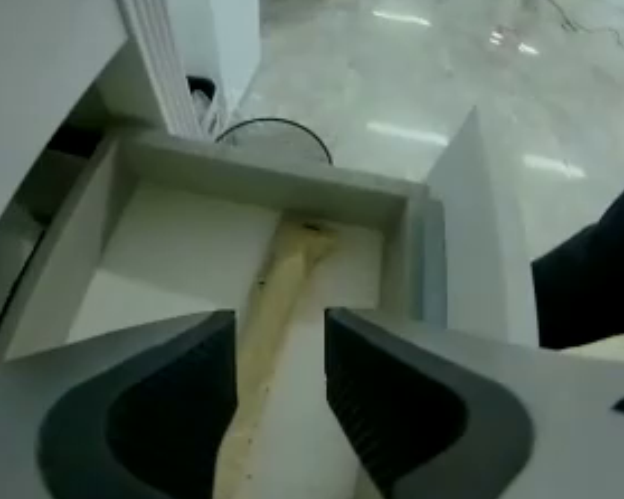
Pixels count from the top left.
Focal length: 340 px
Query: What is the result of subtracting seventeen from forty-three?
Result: Twenty-six.
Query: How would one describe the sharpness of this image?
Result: Somewhat soft and blurry.
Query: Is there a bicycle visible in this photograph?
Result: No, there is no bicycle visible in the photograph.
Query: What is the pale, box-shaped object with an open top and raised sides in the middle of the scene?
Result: It is an open drawer.
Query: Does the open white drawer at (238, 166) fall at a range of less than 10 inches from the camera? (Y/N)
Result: Y.
